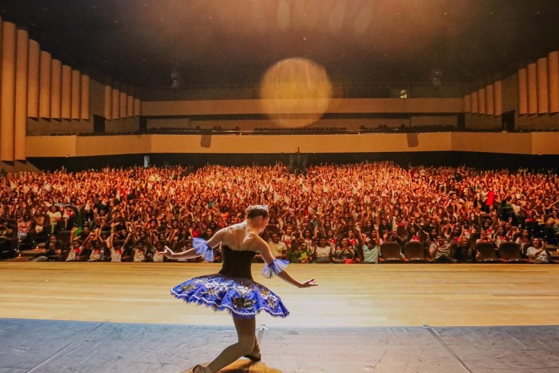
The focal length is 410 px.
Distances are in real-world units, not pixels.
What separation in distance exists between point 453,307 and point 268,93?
82.1 feet

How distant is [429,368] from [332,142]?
21103 mm

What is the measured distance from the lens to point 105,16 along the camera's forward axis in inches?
580

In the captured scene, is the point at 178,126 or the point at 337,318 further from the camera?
the point at 178,126

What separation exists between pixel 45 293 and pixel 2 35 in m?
16.2

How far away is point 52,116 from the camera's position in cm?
1994

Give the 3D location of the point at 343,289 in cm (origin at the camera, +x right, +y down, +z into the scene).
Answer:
(72, 116, 461)

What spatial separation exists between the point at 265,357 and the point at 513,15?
614 inches

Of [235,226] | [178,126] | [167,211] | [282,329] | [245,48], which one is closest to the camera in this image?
[235,226]

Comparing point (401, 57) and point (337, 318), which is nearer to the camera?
point (337, 318)

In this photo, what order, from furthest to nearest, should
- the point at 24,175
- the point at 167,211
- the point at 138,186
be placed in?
the point at 24,175
the point at 138,186
the point at 167,211

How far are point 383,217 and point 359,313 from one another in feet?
15.0

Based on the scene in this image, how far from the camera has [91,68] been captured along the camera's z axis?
22599 mm

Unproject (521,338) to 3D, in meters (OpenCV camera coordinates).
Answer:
(1.88, 1.18, 3.18)

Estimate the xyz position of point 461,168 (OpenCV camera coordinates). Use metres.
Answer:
(8.44, -0.84, 18.93)

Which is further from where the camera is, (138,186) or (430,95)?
(430,95)

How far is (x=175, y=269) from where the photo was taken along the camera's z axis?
18.6 ft

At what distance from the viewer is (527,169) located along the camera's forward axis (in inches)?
725

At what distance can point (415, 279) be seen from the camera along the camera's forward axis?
505 cm

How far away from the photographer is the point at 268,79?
27.0m

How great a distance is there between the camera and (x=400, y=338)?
3206 millimetres

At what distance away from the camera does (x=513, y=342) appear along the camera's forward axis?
3109mm

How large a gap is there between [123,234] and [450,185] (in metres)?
10.9
